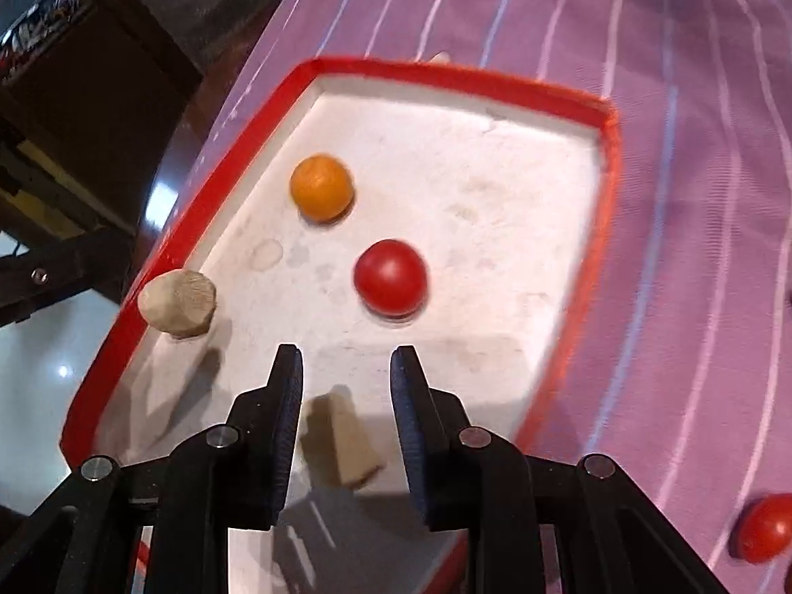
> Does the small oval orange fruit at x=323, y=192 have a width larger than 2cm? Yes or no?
yes
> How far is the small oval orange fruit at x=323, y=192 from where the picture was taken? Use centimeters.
20.7cm
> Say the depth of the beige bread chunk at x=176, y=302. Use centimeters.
20.4cm
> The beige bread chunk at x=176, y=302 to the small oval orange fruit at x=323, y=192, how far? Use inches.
3.7in
